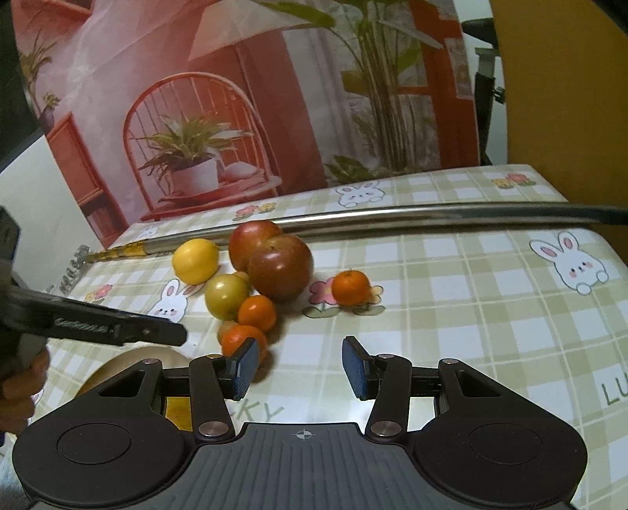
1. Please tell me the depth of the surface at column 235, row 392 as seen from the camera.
About 3.7 inches.
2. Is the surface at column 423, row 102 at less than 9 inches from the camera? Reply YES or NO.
NO
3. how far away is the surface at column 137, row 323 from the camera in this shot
Depth: 7.1 inches.
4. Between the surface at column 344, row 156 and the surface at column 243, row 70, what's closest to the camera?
the surface at column 243, row 70
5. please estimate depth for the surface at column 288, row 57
The depth is 19.7 inches.
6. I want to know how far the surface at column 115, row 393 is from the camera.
Roughly 2.7 inches.
